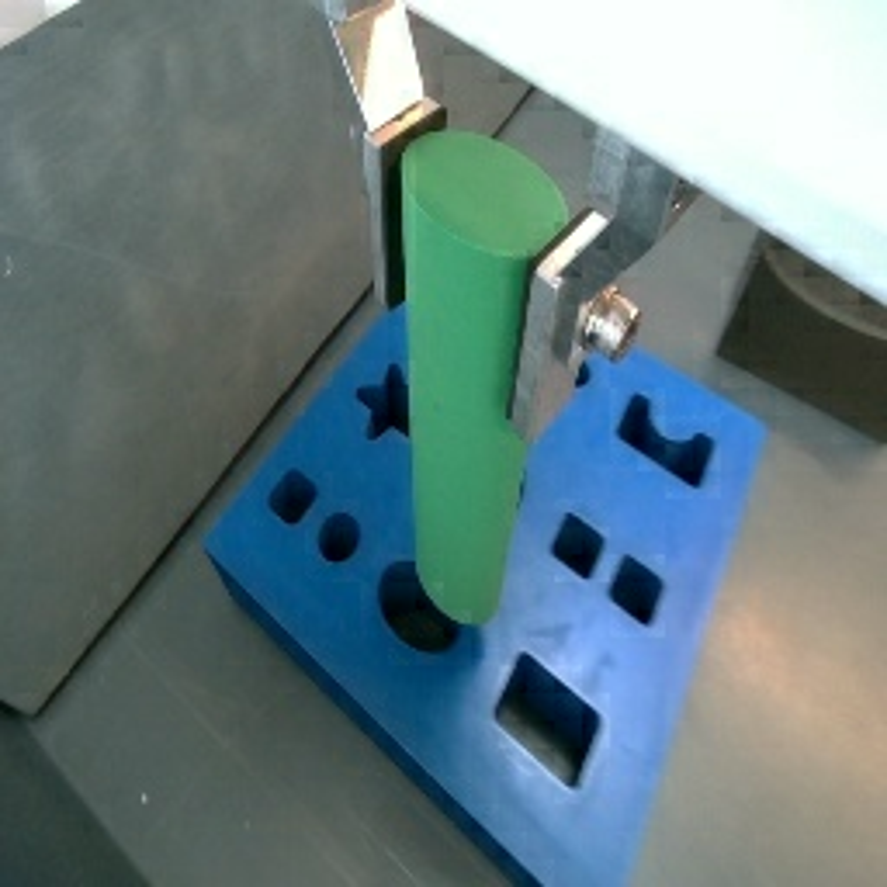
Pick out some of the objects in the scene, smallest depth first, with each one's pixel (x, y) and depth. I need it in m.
- blue shape sorter block: [545, 729], 0.286 m
- dark brown curved block: [795, 327], 0.363 m

